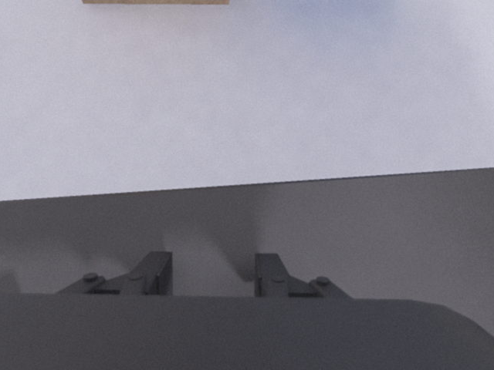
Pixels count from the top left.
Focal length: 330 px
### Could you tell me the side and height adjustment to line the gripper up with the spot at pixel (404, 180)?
10.3 cm to the right / 3.7 cm up

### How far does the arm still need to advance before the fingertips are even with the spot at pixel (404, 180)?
4.4 cm

